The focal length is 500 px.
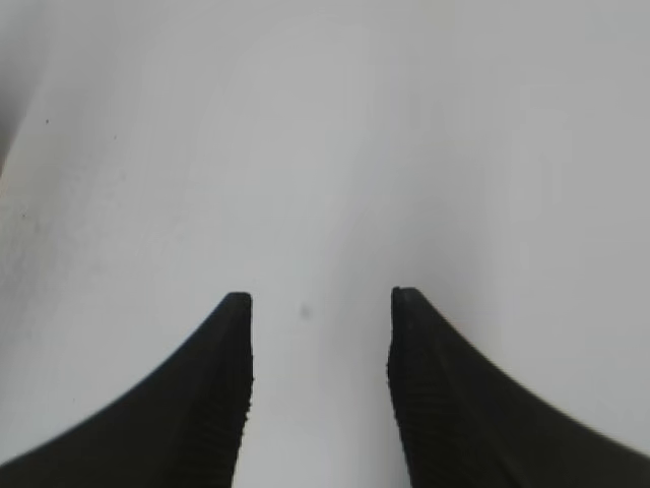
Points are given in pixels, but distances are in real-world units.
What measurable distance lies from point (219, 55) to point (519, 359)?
15.67 inches

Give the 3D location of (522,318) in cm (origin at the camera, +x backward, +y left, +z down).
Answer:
(-41.5, -16.2, 7.7)

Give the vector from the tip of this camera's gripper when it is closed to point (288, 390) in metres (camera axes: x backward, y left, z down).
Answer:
(-0.276, 0.029, 0.106)

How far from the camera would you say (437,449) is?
8.2 centimetres

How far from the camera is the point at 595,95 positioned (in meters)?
0.488

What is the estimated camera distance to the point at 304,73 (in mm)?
499

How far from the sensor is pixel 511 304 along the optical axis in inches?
16.51

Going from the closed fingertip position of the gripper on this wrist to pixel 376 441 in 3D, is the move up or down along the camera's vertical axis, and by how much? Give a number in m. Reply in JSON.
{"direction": "down", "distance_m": 0.140}

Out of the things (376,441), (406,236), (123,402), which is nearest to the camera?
(123,402)

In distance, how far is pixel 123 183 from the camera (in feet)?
1.503

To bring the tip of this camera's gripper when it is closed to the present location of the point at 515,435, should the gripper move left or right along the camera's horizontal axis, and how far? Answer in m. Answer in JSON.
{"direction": "right", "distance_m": 0.026}

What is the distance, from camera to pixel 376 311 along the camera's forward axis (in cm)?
41.8

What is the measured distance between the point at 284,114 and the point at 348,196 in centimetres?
10.6

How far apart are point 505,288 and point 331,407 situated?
0.175 m

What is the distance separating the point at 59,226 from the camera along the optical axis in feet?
1.458

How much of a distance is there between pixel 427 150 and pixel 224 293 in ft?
0.741

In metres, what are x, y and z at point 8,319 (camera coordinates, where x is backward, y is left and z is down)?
(-0.417, 0.264, 0.078)

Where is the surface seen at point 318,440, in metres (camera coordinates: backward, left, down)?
(-0.385, 0.007, 0.165)

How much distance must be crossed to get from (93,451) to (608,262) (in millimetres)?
458

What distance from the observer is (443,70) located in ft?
1.638

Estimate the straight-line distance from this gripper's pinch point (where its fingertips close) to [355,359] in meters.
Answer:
0.297

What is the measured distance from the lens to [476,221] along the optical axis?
445mm

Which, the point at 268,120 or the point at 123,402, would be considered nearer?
the point at 123,402

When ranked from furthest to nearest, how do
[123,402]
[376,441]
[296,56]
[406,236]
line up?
[296,56], [406,236], [376,441], [123,402]

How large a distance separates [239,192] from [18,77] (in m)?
0.258

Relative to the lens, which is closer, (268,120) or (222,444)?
(222,444)

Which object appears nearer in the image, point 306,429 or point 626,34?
point 306,429
